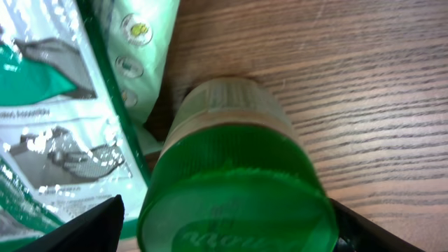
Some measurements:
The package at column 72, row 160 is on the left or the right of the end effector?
Left
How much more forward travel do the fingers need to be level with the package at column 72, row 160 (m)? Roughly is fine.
0.02 m
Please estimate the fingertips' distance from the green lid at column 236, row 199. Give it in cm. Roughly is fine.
3 cm
